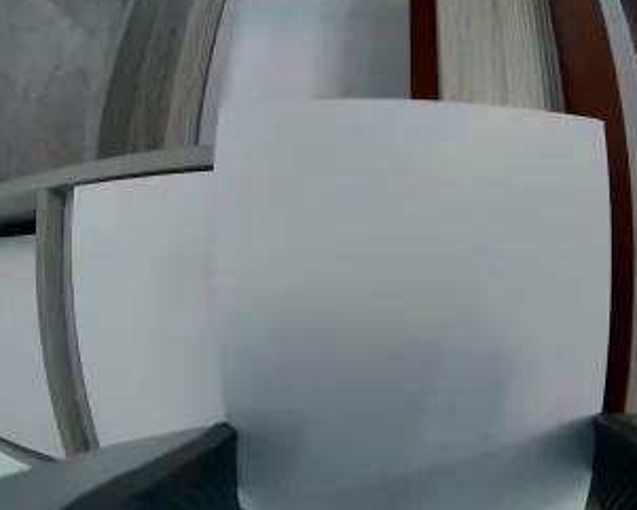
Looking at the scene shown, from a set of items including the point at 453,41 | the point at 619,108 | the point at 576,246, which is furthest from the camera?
the point at 453,41

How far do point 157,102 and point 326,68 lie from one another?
1.118 ft

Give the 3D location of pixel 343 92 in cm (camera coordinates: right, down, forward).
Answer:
(3.9, -32.3, 60.5)

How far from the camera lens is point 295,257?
0.091 m

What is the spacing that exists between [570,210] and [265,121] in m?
0.093

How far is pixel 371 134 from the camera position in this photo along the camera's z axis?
0.088m

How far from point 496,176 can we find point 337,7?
763 mm

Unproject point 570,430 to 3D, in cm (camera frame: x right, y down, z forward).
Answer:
(7.5, 5.6, 7.1)

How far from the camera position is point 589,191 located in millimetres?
73

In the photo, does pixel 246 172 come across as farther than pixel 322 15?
No

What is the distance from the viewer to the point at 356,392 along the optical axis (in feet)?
0.288

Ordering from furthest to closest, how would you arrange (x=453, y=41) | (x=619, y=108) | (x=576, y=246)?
(x=453, y=41) > (x=619, y=108) > (x=576, y=246)

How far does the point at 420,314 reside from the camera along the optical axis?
84mm

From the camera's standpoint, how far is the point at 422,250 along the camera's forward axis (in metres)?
0.085

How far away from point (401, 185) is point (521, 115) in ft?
0.139

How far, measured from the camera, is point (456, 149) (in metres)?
0.082

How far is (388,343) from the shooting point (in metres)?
0.086

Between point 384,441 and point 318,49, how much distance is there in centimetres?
72.6

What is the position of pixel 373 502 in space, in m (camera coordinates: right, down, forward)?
(0.013, 0.079, 0.086)

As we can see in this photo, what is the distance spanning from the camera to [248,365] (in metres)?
0.094

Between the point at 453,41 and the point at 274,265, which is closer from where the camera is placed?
the point at 274,265

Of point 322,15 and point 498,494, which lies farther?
point 322,15
